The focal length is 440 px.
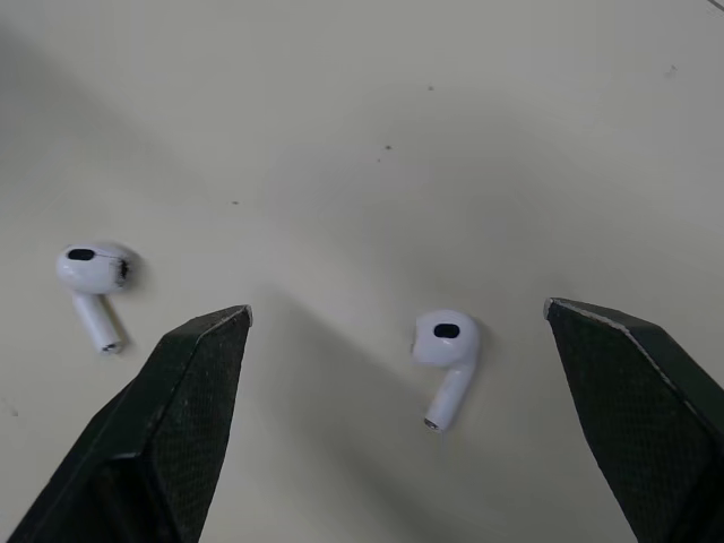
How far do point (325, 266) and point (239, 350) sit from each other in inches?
1.55

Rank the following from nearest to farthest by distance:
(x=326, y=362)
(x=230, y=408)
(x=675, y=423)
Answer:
(x=675, y=423) → (x=230, y=408) → (x=326, y=362)

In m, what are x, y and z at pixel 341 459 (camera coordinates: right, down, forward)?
(-0.006, 0.049, 0.114)

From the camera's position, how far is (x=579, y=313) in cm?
8.8

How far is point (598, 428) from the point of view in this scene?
0.080 meters

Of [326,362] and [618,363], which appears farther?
[326,362]

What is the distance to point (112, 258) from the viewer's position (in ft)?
0.426

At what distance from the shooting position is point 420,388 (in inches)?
4.73

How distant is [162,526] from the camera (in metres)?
0.061

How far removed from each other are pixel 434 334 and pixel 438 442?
0.029m

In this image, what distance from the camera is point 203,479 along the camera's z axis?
0.072 metres

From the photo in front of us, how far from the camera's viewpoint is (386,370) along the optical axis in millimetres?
121

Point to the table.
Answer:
[341,112]

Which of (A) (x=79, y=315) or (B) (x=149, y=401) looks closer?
(B) (x=149, y=401)

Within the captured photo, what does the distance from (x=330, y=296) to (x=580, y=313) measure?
0.065m

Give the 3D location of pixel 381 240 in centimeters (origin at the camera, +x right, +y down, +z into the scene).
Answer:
(0.5, -0.9, 12.7)

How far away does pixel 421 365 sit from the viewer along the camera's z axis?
121mm
